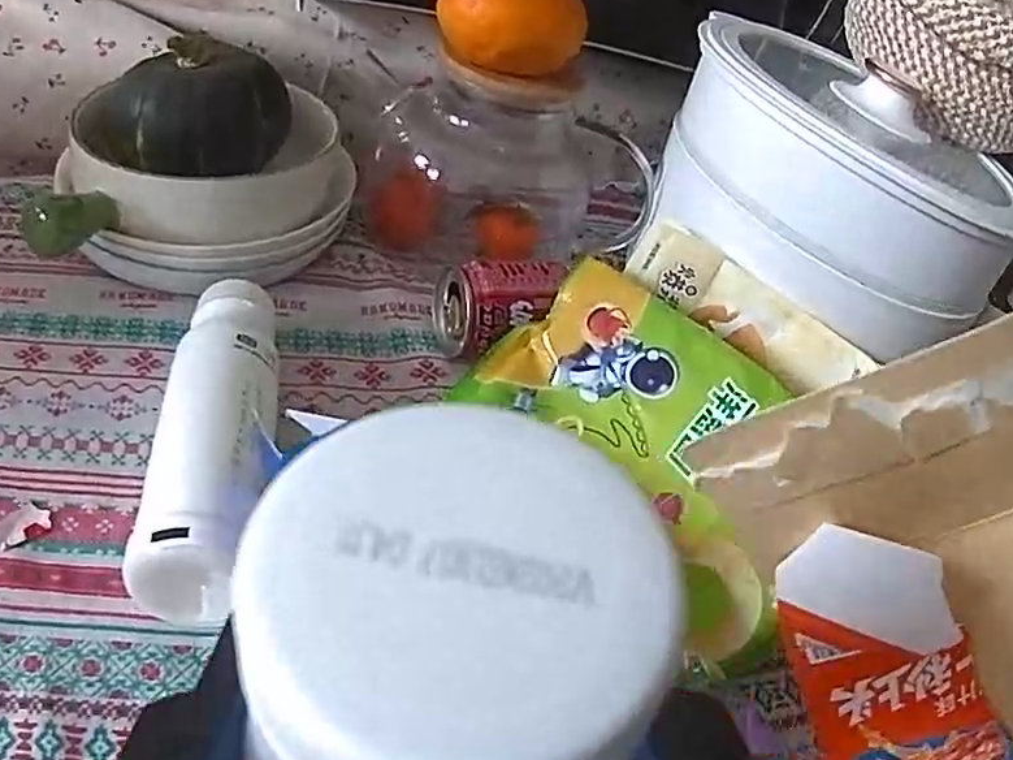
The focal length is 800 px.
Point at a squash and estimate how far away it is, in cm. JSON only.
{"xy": [200, 109], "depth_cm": 36.9}
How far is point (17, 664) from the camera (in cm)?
24.8
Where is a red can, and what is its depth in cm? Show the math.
Pixel: (481, 298)
Endpoints: (435, 330), (551, 260)
Size in the image = sqrt((551 - 435)^2 + (330 - 260)^2) = 135 px
Actual size: about 7.0 cm
Depth = focal length * actual size / size in the image = 800 * 7.0 / 135 = 41.5 cm
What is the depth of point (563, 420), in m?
0.35
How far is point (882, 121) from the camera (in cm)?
36.5
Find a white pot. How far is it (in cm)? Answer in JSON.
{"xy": [828, 151], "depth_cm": 32.3}
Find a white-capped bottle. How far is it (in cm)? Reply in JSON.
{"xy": [207, 469], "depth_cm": 27.3}
